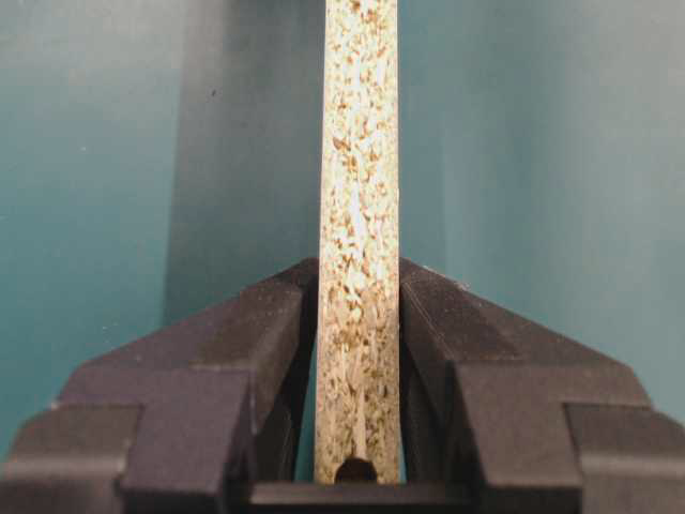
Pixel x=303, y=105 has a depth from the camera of 19 cm.
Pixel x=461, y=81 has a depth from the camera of 19 cm.
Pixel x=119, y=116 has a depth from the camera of 19 cm.
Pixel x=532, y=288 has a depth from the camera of 18 cm.
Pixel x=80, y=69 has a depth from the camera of 19 cm.
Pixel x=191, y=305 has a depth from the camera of 17 cm.
